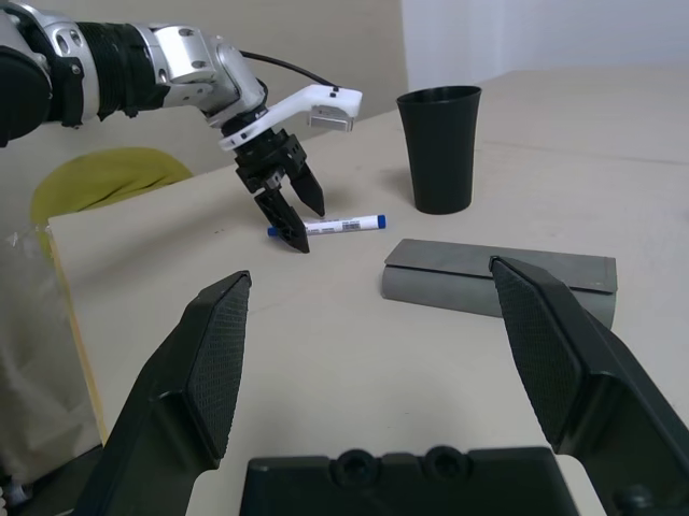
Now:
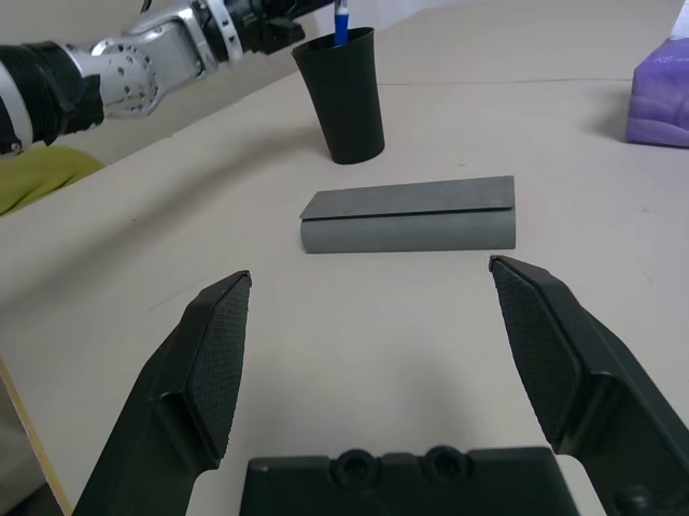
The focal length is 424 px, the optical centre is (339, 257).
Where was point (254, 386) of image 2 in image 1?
[322, 427]
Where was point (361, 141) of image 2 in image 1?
[448, 194]
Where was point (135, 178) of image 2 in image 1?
[221, 193]
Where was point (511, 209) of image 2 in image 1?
[612, 294]
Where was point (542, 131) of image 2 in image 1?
[643, 213]
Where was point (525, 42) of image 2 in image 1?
[627, 117]
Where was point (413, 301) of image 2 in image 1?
[494, 371]
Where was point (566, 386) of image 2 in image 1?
on the gripper
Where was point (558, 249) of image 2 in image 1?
[659, 346]
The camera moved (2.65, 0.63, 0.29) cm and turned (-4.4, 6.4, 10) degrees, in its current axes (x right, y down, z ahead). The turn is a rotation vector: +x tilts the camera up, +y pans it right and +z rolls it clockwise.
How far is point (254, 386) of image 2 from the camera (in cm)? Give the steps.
Same point in image 1: (322, 427)
Lens distortion: small
Corrected for the turn = (322, 427) rotated by (4.4, -6.4, -10) degrees = (302, 396)
Disparity in x = 302 - 254 = 48 px
Pixels from centre = 302 - 339 = -37 px
Depth = (focal length * move right - pixels from centre * move ahead) / disparity = (424 * 2.65 - (-37) * 0.29) / 48 = (1123.6 - (-10.73)) / 48 = 1134.33 / 48 = 23.6 cm
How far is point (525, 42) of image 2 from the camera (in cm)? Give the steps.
Same point in image 1: (627, 117)
Lens distortion: small
Corrected for the turn = (627, 117) rotated by (4.4, -6.4, -10) degrees = (541, 47)
Disparity in x = 541 - 525 = 16 px
Pixels from centre = 541 - 339 = 202 px
Depth = (focal length * move right - pixels from centre * move ahead) / disparity = (424 * 2.65 - 202 * 0.29) / 16 = (1123.6 - 58.58) / 16 = 1065.02 / 16 = 66.6 cm
